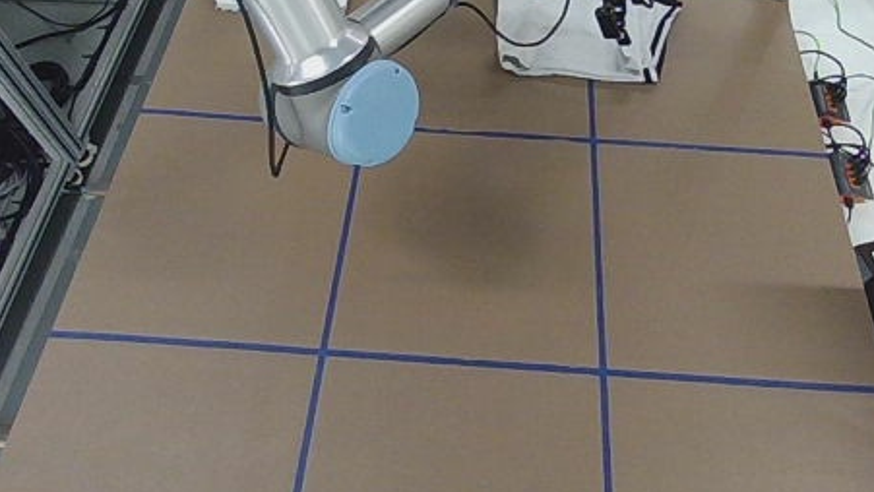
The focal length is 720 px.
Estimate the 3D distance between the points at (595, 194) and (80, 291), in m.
0.81
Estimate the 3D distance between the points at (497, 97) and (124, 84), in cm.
163.2
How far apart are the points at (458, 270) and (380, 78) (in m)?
0.44
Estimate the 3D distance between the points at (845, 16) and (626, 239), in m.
0.84
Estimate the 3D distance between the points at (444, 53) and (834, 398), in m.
0.84
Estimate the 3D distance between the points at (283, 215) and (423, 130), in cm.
27.9
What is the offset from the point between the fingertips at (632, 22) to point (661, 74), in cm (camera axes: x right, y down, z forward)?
7.6, 8.0, 9.3
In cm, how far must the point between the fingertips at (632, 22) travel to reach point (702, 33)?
24.3
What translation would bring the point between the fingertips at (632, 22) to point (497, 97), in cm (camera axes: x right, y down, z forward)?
-22.9, 12.4, 6.9
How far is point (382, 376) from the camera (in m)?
1.00
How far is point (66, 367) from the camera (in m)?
1.01
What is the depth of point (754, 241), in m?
1.13
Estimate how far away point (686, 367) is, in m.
1.01
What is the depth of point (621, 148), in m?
1.23
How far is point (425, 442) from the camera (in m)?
0.95
